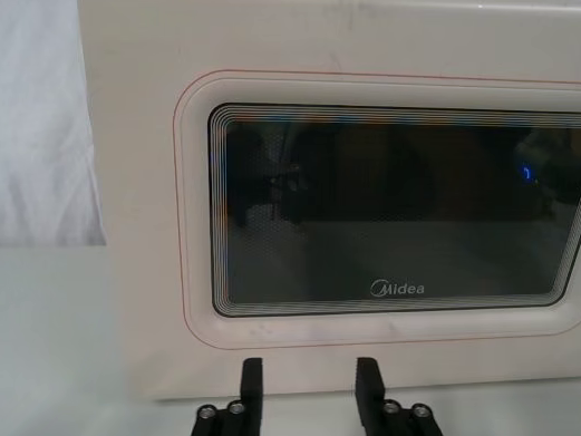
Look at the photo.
<question>What is the distance between the camera and point (414, 41), in centimeters?</question>
<answer>around 21.0 centimeters</answer>
<question>Checking: how far is point (44, 286) from my camera right now, in centimeters?</question>
<answer>around 43.7 centimeters</answer>
<question>From this vantage point, how far off is point (366, 280), in centimeters?</question>
<answer>around 26.9 centimeters</answer>
<question>Based on this photo, what's the distance between point (362, 201) and point (348, 347), in centimeters?</question>
<answer>around 9.6 centimeters</answer>
<question>Give me the range from the camera to point (268, 210). In centimeters, please.</question>
<answer>around 24.2 centimeters</answer>
<question>Compute the norm of the vector from point (268, 210) to point (366, 280). In centimeters, please.</question>
<answer>around 7.7 centimeters</answer>
<question>Between point (383, 41) and point (414, 41), what's the distance, in centimeters?</question>
<answer>around 1.5 centimeters</answer>
